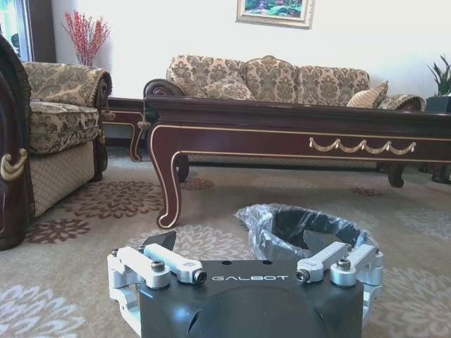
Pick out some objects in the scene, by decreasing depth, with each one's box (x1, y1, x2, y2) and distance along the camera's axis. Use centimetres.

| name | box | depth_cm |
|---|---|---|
| framed painting | [237, 0, 314, 29] | 289.9 |
| patterned cushion | [297, 66, 369, 106] | 277.1 |
| patterned cushion | [245, 56, 298, 103] | 274.2 |
| patterned sofa | [144, 55, 425, 168] | 274.2 |
| red flower branch | [62, 11, 111, 65] | 265.8 |
| patterned cushion | [166, 55, 244, 97] | 263.3 |
| patterned cushion | [202, 73, 255, 101] | 254.5 |
| patterned cushion | [347, 82, 388, 108] | 246.4 |
| patterned cushion | [377, 94, 426, 111] | 229.8 |
| wooden side table | [102, 97, 145, 161] | 217.4 |
| patterned cushion | [23, 62, 111, 107] | 148.0 |
| patterned armchair | [0, 35, 111, 250] | 104.0 |
| patterned cushion | [29, 101, 100, 154] | 102.9 |
| dark wood coffee table | [146, 95, 451, 228] | 101.9 |
| black trash bin | [235, 204, 378, 261] | 62.6 |

